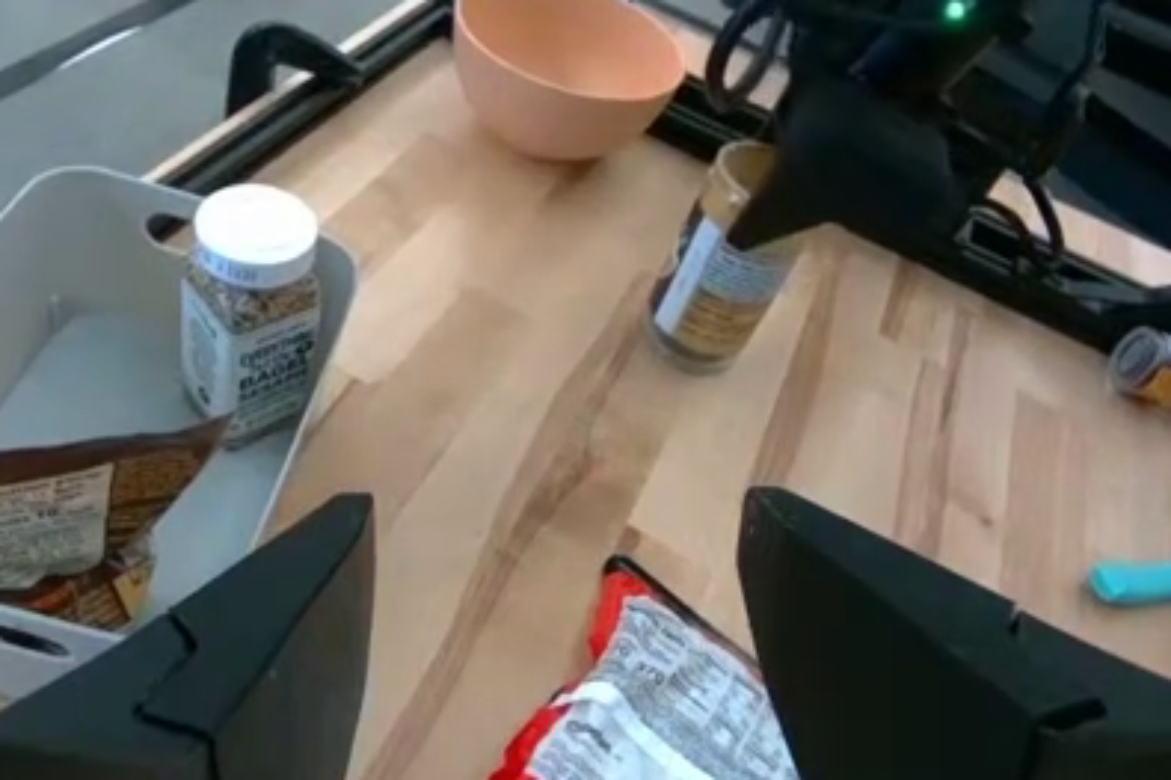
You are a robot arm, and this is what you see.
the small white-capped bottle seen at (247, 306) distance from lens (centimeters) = 35.4
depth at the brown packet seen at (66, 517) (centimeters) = 28.2
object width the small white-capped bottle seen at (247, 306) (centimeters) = 5.3
